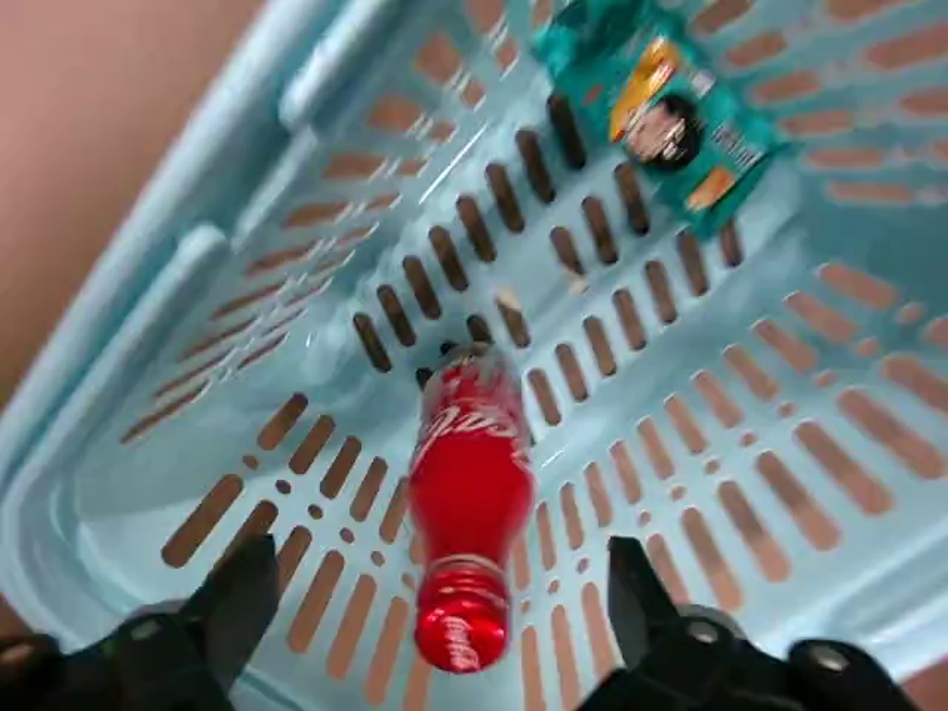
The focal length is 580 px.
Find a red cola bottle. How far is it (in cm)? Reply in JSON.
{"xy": [467, 541], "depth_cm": 18.0}
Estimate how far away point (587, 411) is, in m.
0.331
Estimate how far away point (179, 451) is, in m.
0.227
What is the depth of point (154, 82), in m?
0.291
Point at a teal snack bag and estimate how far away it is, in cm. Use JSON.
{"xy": [659, 104], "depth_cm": 24.7}
